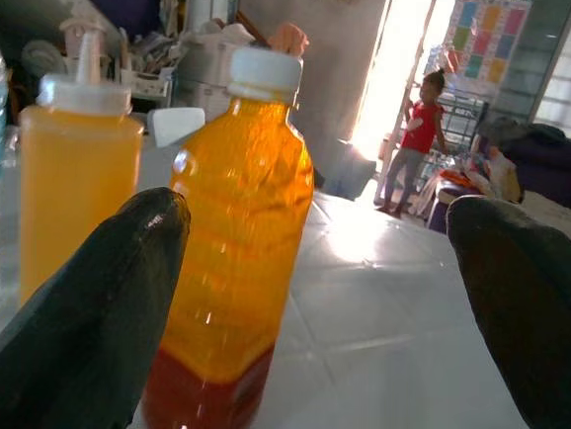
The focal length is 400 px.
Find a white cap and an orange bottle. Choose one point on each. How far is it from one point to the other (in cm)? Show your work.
White cap: at (264, 75), depth ≈ 15.5 cm
Orange bottle: at (242, 172), depth ≈ 14.8 cm
Gap across the image ≈ 3.8 cm
Depth gap = 15.5 - 14.8 = 0.7 cm
Straight-line distance = sqrt(gap across the image^2 + depth gap^2) = sqrt(3.8^2 + 0.7^2) = 3.9 cm
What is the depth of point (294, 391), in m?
0.250
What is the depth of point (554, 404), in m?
0.065
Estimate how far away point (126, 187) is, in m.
0.198
